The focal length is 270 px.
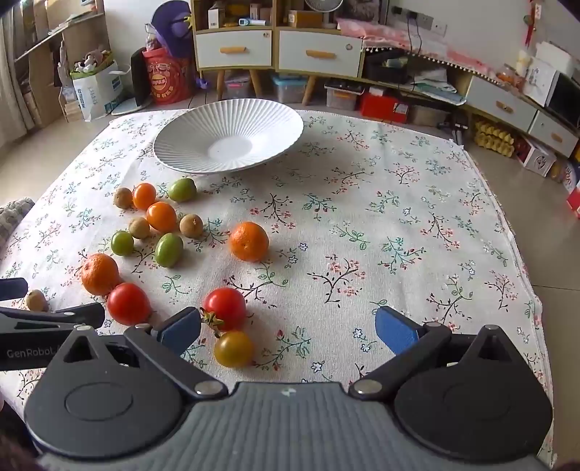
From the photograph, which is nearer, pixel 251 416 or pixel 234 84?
pixel 251 416

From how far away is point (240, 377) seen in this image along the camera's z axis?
0.624ft

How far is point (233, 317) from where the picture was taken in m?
0.200

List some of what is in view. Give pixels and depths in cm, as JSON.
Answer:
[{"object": "white ribbed plate", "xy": [268, 120], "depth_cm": 37.5}, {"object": "tablecloth", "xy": [416, 236], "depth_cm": 28.0}, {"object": "yellow tomato", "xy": [233, 348], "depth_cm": 18.5}]

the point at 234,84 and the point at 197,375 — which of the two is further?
the point at 234,84

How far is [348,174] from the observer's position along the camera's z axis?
1.137 feet

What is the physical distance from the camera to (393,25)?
0.916 metres

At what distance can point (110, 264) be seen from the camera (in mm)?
218

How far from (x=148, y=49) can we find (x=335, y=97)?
101.7 centimetres

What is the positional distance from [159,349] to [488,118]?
1.530m

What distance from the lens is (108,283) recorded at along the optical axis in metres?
0.213

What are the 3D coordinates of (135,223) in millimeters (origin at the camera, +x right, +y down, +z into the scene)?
(-162, -25, 255)

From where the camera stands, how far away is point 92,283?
0.662 feet

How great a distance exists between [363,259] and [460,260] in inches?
4.70

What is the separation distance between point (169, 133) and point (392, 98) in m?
1.088

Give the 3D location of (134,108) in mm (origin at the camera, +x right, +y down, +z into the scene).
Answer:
(-853, -769, 1183)

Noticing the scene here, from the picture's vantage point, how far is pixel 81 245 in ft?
0.856

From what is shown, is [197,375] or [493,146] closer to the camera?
[197,375]
